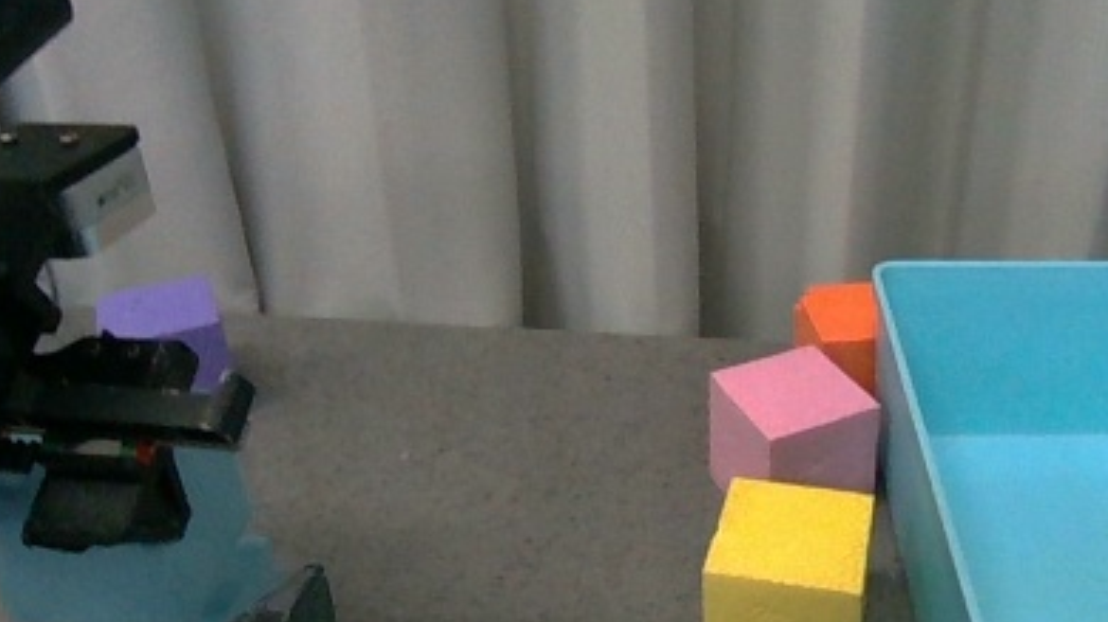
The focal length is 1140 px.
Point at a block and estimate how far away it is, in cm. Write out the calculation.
Position in the image: (785, 558)
Edge pixels: (701, 585), (863, 599)
Apparent size = sqrt((863 - 701)^2 + (599 - 585)^2) = 163 px
Physical size ≈ 6.0 cm
Depth = focal length * physical size / apparent size = 1140 * 6.0 / 163 = 42.0 cm
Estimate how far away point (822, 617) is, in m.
0.420
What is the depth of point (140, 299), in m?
0.612
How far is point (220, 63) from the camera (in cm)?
66.1
